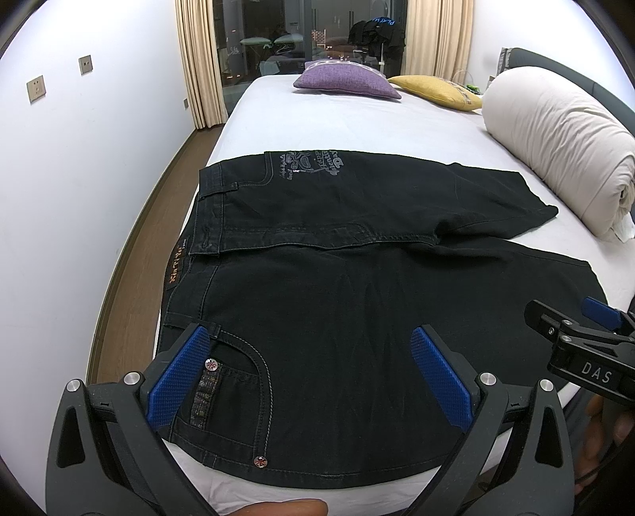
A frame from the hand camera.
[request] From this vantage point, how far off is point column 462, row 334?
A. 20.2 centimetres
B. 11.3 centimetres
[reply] A
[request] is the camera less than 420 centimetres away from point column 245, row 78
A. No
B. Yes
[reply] B
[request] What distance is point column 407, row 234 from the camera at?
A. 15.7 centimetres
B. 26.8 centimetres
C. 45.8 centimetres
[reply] B
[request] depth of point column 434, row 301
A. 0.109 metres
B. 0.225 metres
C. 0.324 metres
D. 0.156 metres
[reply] B
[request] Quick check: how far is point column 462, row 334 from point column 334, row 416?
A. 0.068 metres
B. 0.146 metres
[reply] B
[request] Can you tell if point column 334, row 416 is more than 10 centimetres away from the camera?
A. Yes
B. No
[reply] A
